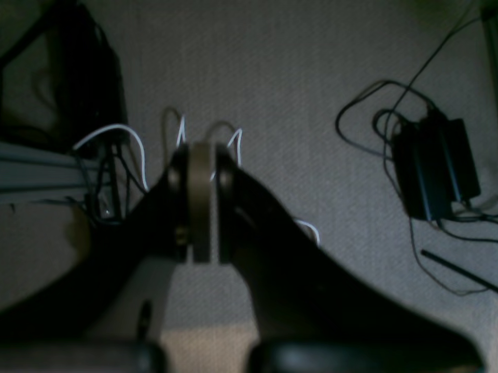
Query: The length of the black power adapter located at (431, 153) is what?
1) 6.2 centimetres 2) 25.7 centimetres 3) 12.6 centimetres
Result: 2) 25.7 centimetres
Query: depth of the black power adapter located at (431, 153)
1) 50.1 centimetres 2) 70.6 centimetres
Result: 2) 70.6 centimetres
